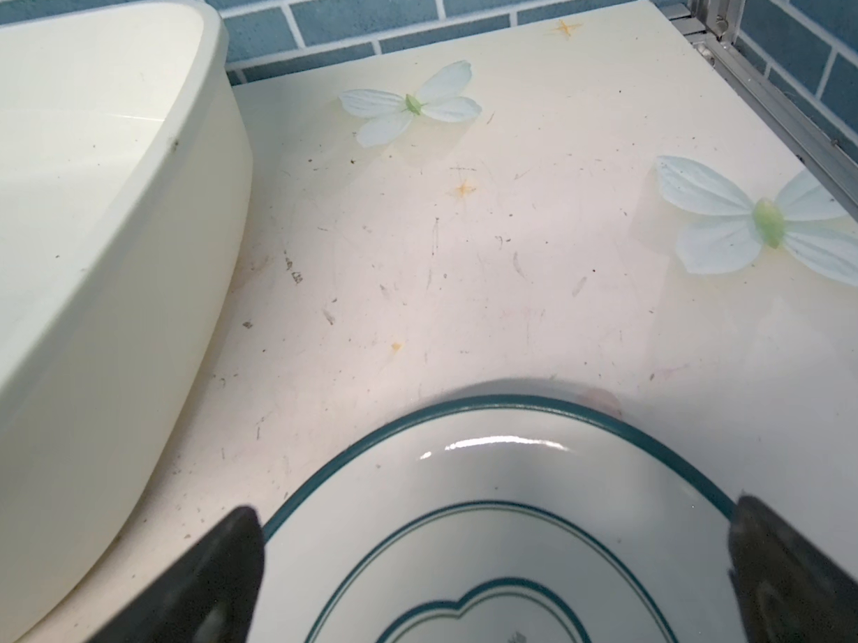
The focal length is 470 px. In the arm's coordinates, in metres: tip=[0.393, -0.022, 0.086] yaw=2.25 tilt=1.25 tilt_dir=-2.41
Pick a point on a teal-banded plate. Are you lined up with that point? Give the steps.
Teal-banded plate: at (506, 525)
Spot straight below the gripper: (516, 605)
Gap right in the picture ≈ -0.002 m
Gap up in the picture ≈ 0.021 m
Picture right, in the arm's axes = (cos(yaw), sin(yaw)) = (cos(2.25), sin(2.25)) = (-0.628, 0.778)
Picture up, in the arm's axes = (-sin(yaw), cos(yaw)) = (-0.778, -0.628)
Move = gap right × picture right + gap up × picture up = -0.002 × (-0.628, 0.778) + 0.021 × (-0.778, -0.628) = (-0.015, -0.015) m
New position = tip + move = (0.393, -0.022) + (-0.015, -0.015) = (0.378, -0.037) m
Distance to move = √((-0.015)² + (-0.015)²) = 0.021 m
Lined up (within 0.02 m)? 0.021 ≥ 0.02, so no
